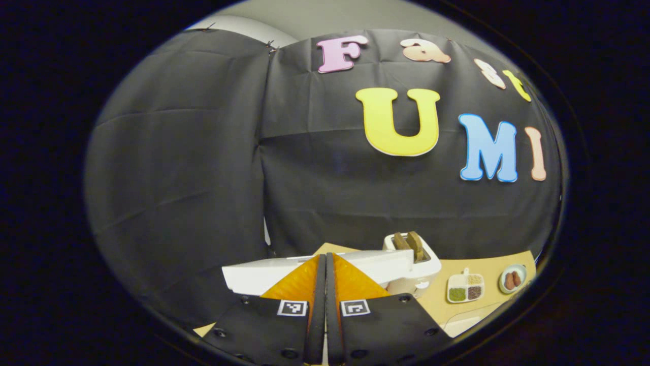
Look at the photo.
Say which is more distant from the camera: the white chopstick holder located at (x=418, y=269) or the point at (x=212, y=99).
the point at (x=212, y=99)
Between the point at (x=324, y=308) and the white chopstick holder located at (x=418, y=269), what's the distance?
39.7 centimeters
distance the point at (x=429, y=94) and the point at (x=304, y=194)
79.9 centimeters
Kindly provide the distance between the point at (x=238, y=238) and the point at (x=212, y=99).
82.1 centimeters
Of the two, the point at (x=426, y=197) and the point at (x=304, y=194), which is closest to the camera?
the point at (x=426, y=197)
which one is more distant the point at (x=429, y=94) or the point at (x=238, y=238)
the point at (x=238, y=238)
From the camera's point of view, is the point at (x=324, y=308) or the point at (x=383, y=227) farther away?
the point at (x=383, y=227)
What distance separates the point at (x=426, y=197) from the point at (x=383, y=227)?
24.9 centimeters
